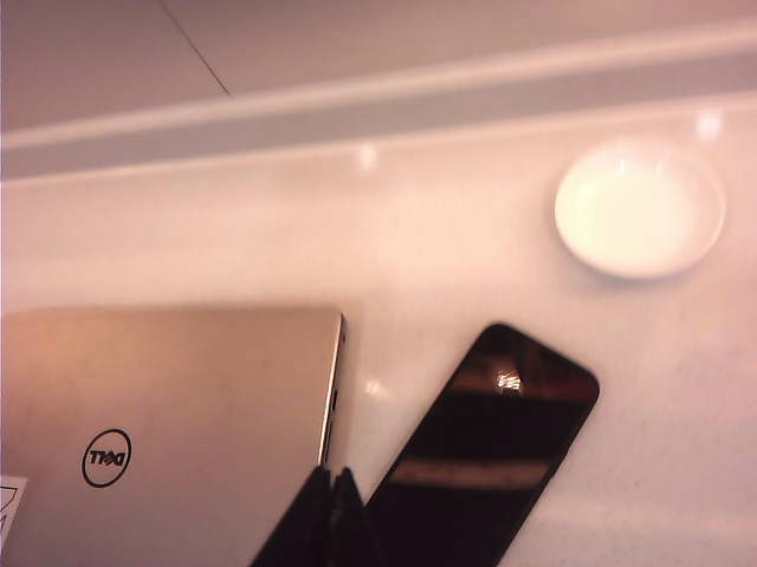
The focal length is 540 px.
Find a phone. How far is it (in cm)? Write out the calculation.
Pixel: (491, 454)
Edges: (414, 431), (533, 506)
Apparent size = √((533 − 414)² + (506 − 431)²) = 141 px
Physical size ≈ 8.2 cm
Distance = focal length × physical size / apparent size = 540 × 8.2 / 141 = 31.4 cm
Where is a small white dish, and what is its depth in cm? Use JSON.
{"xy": [639, 209], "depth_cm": 37.2}
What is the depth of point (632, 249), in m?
0.36
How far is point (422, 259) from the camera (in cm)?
41.0
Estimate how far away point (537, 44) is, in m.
0.39
